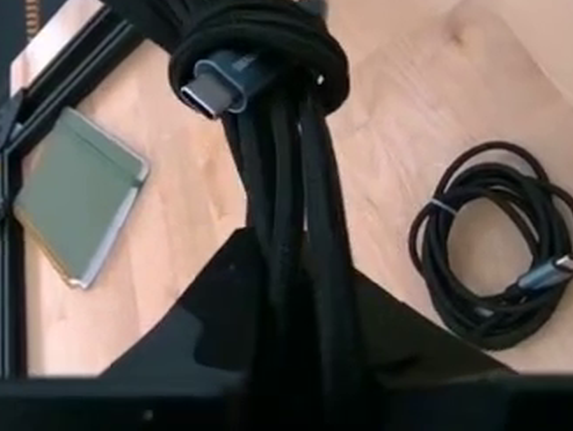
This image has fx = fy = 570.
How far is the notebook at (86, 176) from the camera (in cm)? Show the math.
Real size ≈ 13.1 cm
Endpoints: (47, 255), (108, 134)
Size in pixels = √((108 - 47)² + (255 - 134)²) = 136 px
Depth = focal length · real size / size in pixels = 570 · 13.1 / 136 = 54.9 cm
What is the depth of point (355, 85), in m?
0.38
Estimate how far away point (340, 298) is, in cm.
7.3
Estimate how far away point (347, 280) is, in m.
0.08
